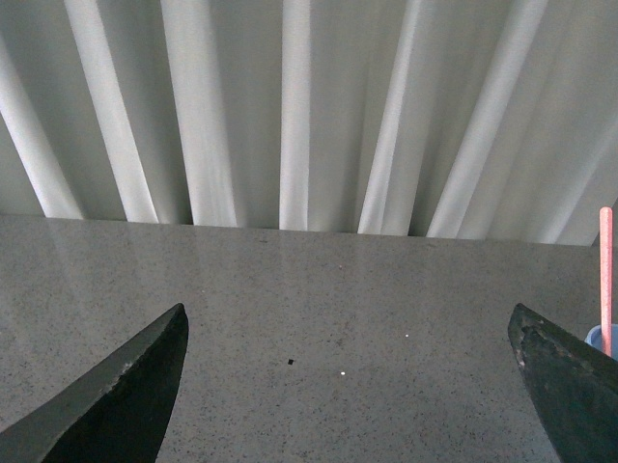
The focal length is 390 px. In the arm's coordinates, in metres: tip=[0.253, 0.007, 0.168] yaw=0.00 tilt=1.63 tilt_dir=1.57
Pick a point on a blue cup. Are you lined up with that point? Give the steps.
Blue cup: at (593, 333)
Where the gripper would land if it went straight down: below the picture
Gap right in the picture ≈ 0.250 m
Gap up in the picture ≈ 0.181 m
Picture right, in the arm's axes = (cos(yaw), sin(yaw)) = (cos(0.00), sin(0.00)) = (1.000, 0.000)
Picture up, in the arm's axes = (-sin(yaw), cos(yaw)) = (0.000, 1.000)
Move = gap right × picture right + gap up × picture up = 0.250 × (1.000, 0.000) + 0.181 × (0.000, 1.000) = (0.250, 0.181) m
Goal = tip + move = (0.253, 0.007) + (0.250, 0.181) = (0.503, 0.188) m
Distance to move = √(0.250² + 0.181²) = 0.309 m
Lined up (within 0.02 m)? 0.309 ≥ 0.02, so no
